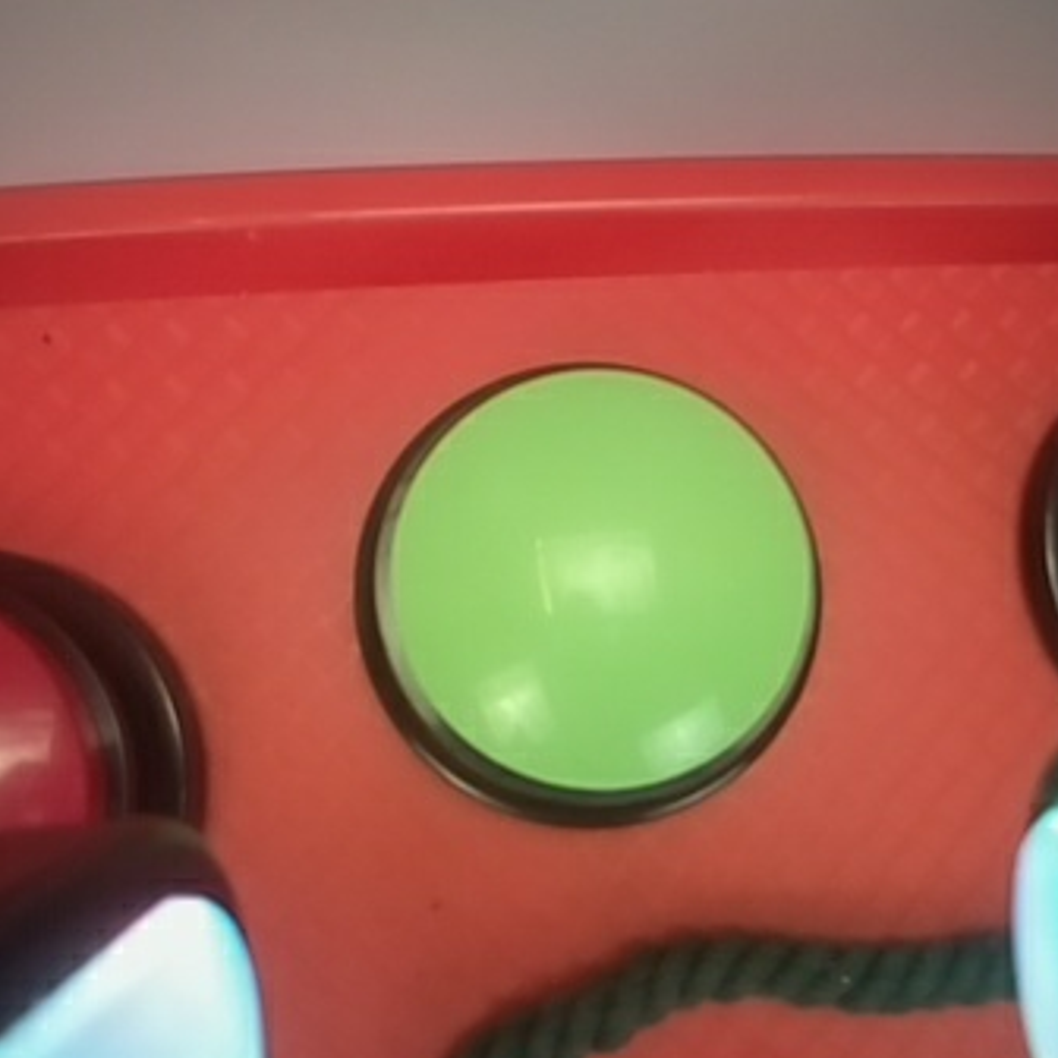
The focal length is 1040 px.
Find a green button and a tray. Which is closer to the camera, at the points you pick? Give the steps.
Green button: pixel (587, 549), depth: about 17.2 cm
Tray: pixel (159, 388), depth: about 20.1 cm
Compare the depths: 17.2 < 20.1
Closer: green button
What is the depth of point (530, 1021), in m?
0.183
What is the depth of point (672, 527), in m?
0.175
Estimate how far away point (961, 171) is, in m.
0.215
